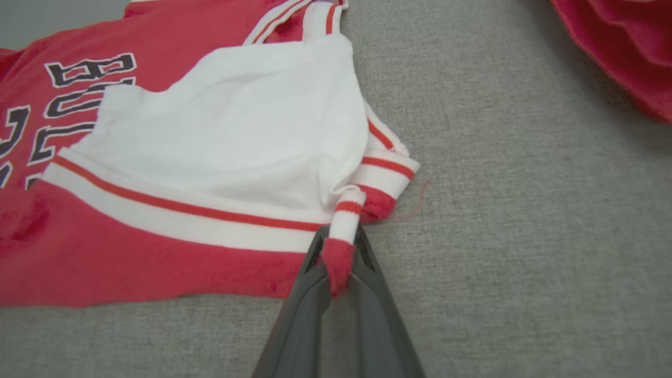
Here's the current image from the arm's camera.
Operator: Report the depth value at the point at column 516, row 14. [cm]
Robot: 14.2 cm
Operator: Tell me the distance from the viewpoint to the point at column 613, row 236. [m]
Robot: 0.090 m
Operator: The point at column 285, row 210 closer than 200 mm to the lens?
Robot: yes
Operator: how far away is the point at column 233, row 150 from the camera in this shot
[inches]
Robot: 4.6 in
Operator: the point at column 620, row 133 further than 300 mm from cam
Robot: no
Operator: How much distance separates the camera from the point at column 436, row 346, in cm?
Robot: 8.4 cm
